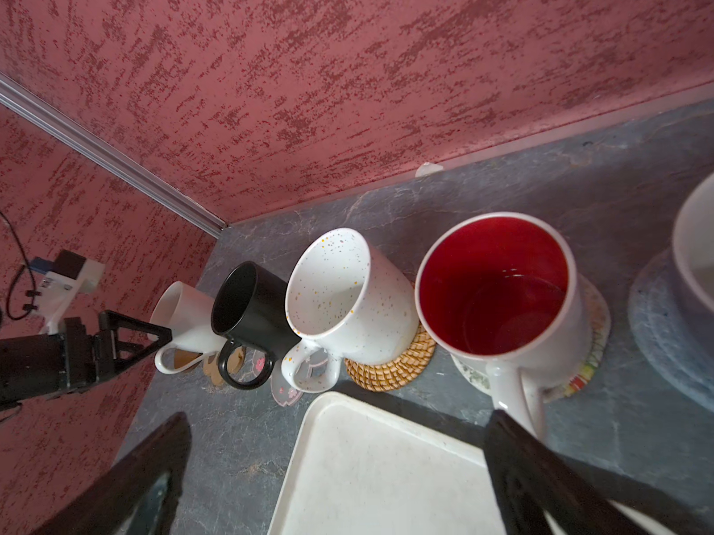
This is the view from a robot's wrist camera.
The 3D distance between point (488, 90) and the speckled white cup at (341, 297) comes to 24cm.
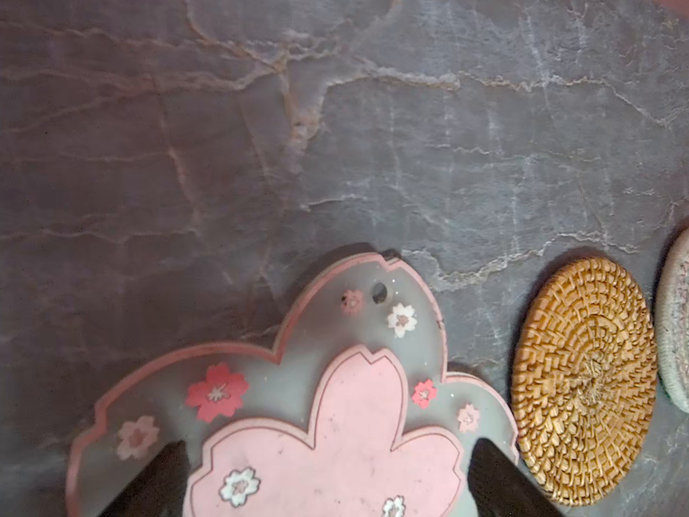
The 3D distance between the rattan coaster at (585, 381) and point (321, 232) comes to 15cm.
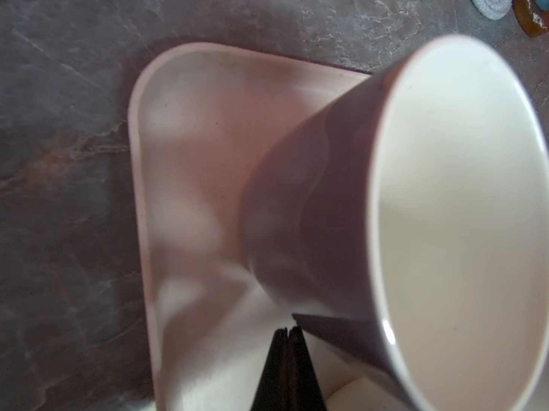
The 3D distance between point (449, 126) and point (505, 184) comes to 3cm.
